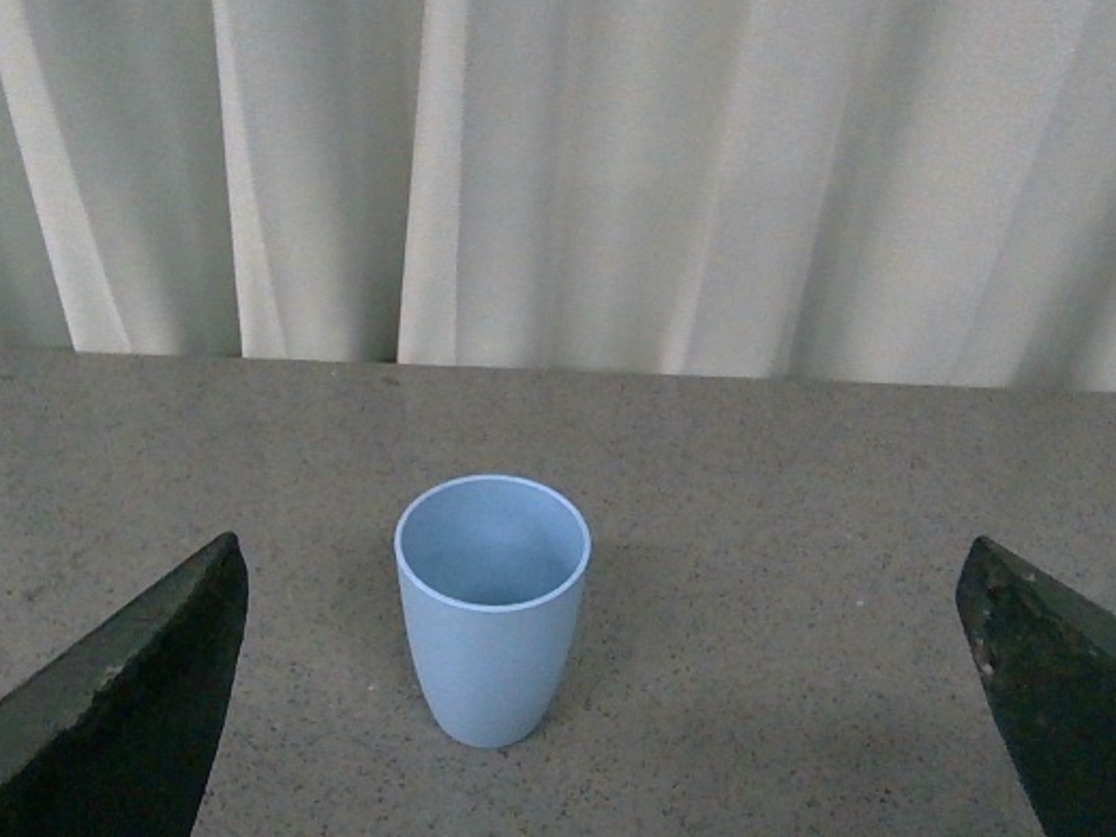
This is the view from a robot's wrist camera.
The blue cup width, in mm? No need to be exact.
About 69 millimetres, judging by the image.

